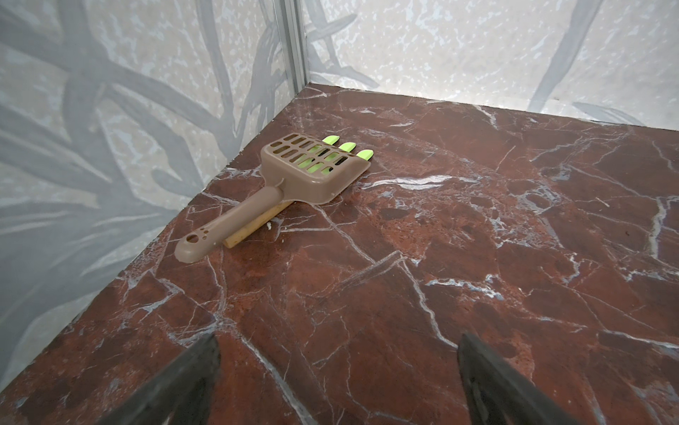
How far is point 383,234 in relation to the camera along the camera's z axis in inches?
8.62

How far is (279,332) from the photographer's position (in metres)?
0.171

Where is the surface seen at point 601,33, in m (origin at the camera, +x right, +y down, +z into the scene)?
(0.323, -0.204, 0.291)

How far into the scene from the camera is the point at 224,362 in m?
0.160

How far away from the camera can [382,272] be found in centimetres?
19.6

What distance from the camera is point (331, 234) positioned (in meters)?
0.222

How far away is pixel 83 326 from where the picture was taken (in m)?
0.179

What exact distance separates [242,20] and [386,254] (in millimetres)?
343

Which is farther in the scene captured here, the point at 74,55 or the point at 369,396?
the point at 74,55

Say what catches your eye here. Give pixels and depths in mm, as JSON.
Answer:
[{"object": "brown slotted scoop", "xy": [312, 172], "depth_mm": 213}]

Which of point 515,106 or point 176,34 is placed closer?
point 176,34

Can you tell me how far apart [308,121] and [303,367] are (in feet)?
0.953

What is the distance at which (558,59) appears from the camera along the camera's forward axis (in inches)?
12.58

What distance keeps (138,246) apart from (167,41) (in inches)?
8.05

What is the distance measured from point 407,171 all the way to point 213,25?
283mm

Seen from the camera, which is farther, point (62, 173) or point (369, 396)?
point (62, 173)

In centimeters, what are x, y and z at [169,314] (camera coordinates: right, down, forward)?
(-12.9, 7.4, 18.2)

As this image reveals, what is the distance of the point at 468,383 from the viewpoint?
0.286 ft
